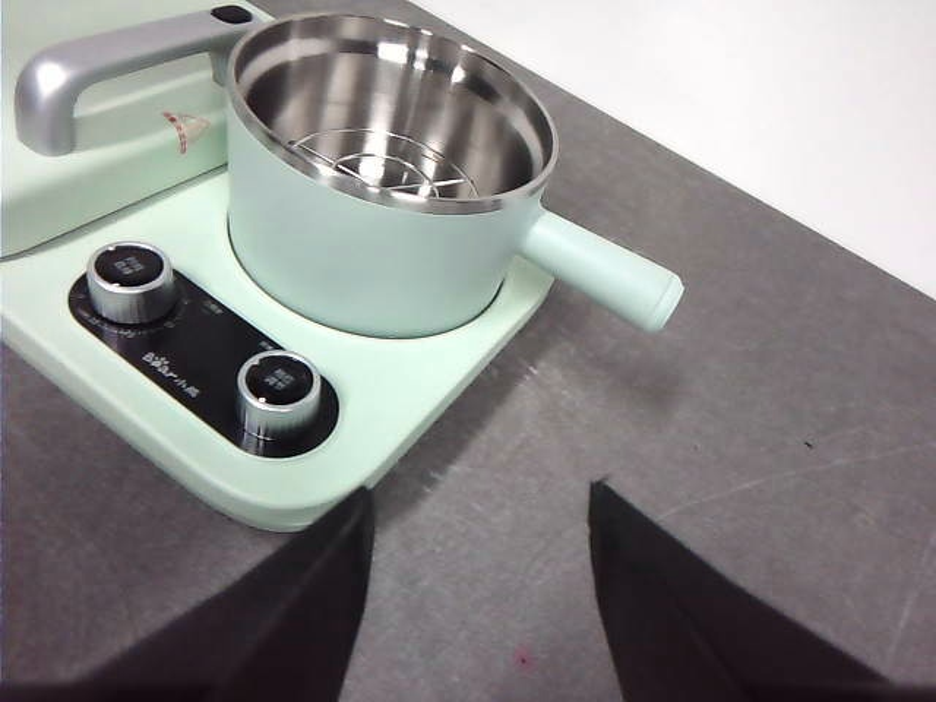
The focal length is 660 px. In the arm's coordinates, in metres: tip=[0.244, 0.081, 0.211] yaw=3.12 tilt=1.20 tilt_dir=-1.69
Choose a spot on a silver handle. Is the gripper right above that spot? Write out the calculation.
Silver handle: pixel (63, 69)
Spot straight below the gripper: below the image
Offset right in the image: about -0.173 m
Offset up in the image: about 0.215 m
Image right, in the arm's axes = (cos(yaw), sin(yaw)) = (cos(3.12), sin(3.12)) = (-1.000, 0.022)
Image up, in the arm's axes = (-sin(yaw), cos(yaw)) = (-0.022, -1.000)
Move = offset right * image right + offset up * image up = -0.173 * (-1.000, 0.022) + 0.215 * (-0.022, -1.000) = (0.168, -0.219) m
Goal = tip + move = (0.244, 0.081) + (0.168, -0.219) = (0.412, -0.138) m
Distance to move = sqrt(0.168^2 + (-0.219)^2) = 0.276 m
Lined up (within 0.02 m)? 0.276 >= 0.02, so no
